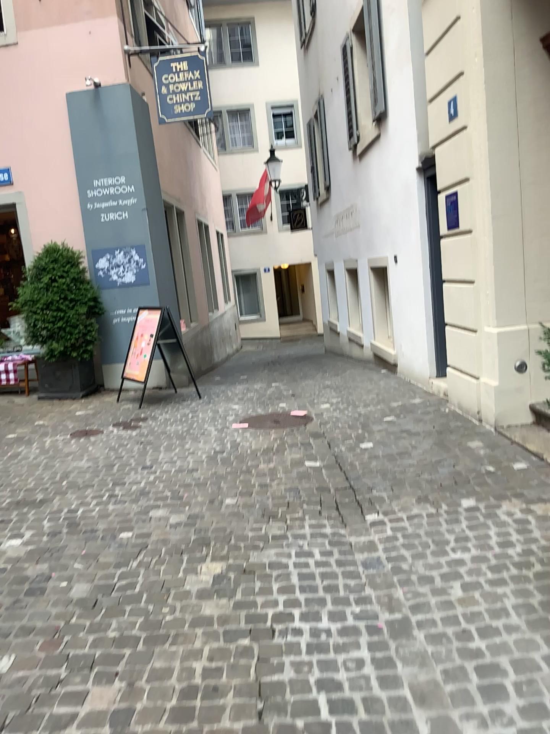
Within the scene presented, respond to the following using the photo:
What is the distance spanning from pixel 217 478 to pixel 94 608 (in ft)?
5.28

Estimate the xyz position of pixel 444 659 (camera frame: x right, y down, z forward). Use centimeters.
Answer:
(62, 110, 224)

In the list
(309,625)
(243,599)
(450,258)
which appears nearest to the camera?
(309,625)

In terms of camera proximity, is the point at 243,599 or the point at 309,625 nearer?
the point at 309,625

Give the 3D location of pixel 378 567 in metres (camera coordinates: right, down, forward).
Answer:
(0.50, 1.00, 2.91)

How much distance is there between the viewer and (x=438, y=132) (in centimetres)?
480

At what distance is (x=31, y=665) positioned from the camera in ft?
7.66

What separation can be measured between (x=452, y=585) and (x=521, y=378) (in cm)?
219

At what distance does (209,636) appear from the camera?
2.45 metres

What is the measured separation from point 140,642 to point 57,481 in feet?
7.03

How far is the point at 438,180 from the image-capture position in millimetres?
4910

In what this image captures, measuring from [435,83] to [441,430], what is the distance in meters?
2.71

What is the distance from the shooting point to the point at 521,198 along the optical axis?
4289 millimetres

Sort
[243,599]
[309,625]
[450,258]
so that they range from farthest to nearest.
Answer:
[450,258]
[243,599]
[309,625]

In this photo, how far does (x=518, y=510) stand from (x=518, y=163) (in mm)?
2413

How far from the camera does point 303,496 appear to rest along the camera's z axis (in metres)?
3.83

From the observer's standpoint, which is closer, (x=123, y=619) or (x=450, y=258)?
(x=123, y=619)

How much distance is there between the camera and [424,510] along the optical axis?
345 cm

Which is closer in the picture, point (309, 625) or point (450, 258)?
point (309, 625)

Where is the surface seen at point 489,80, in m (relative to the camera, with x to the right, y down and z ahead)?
(1.48, -1.91, 4.19)

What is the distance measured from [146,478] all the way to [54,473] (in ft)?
2.46

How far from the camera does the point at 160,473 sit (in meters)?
4.41

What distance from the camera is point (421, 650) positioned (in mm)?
2299
